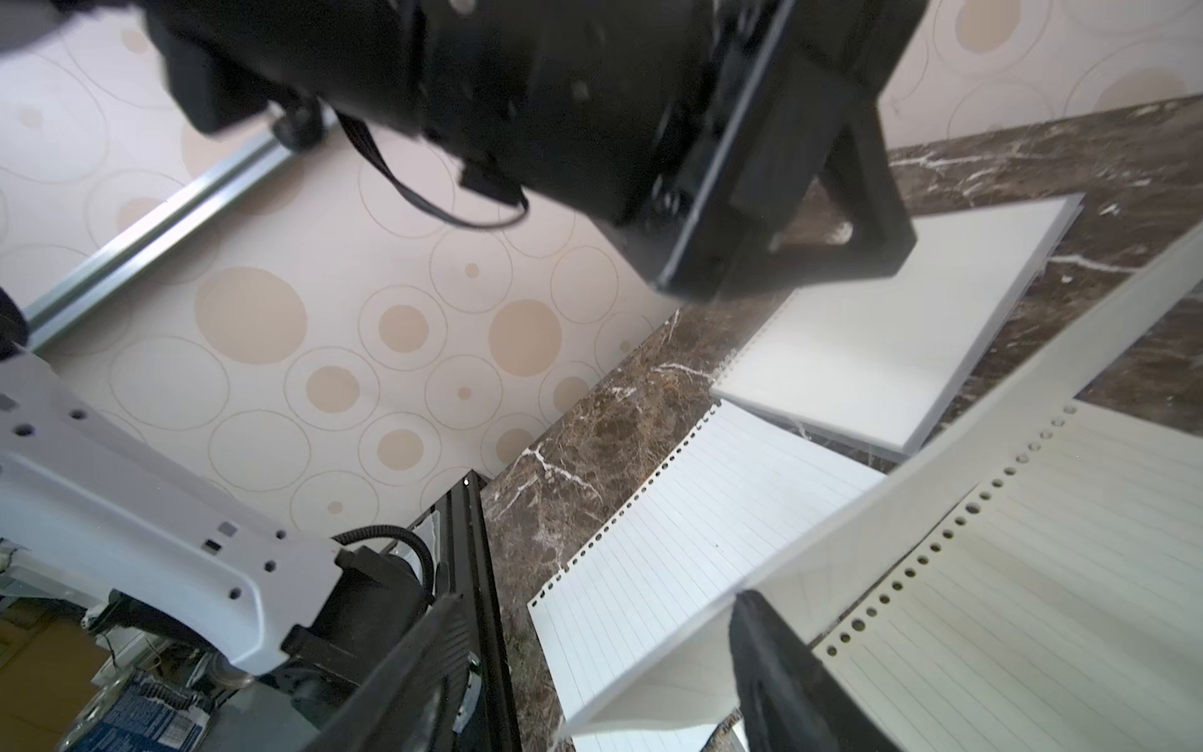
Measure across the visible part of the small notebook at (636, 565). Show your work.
True size ≈ 25.5 cm
Opposite edges: (540, 640), (803, 438)
Apparent size = √((803 - 540)² + (640 - 438)²) = 332 px
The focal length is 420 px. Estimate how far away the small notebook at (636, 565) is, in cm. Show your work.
Distance = focal length · true size / apparent size = 420 · 25.5 / 332 = 32.3 cm
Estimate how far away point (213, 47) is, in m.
0.081
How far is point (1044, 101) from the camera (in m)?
0.444
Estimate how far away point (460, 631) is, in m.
0.093
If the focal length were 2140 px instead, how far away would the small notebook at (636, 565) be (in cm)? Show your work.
Distance = focal length · true size / apparent size = 2140 · 25.5 / 332 = 164.4 cm
